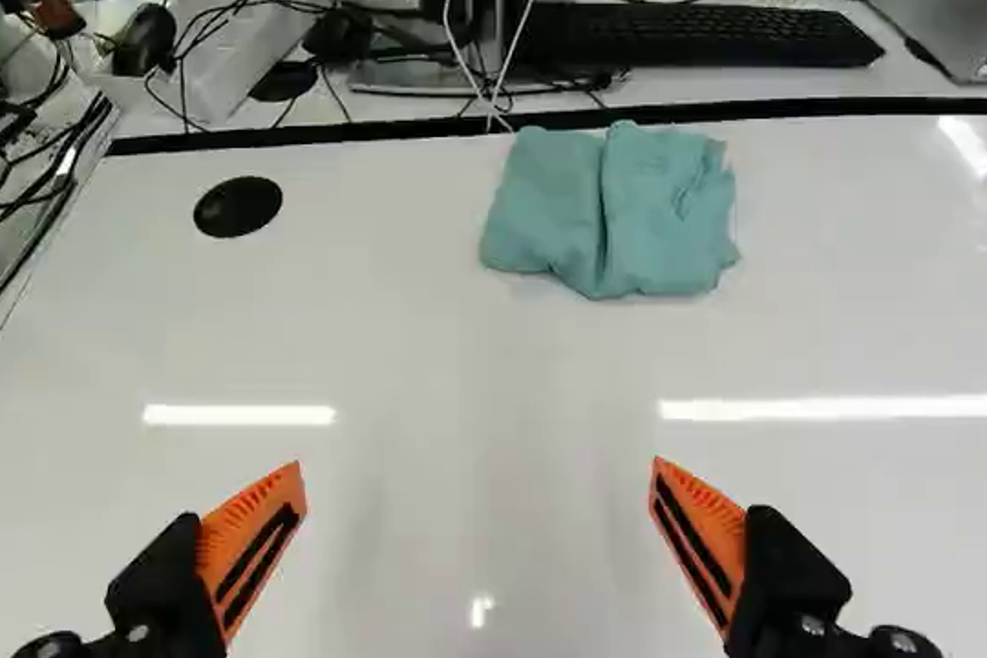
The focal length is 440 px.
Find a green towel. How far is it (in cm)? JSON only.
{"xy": [624, 212], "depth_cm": 37.8}
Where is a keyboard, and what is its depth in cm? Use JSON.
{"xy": [565, 35], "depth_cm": 50.3}
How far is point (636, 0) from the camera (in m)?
0.594
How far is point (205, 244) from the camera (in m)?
0.420
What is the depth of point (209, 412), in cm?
33.1
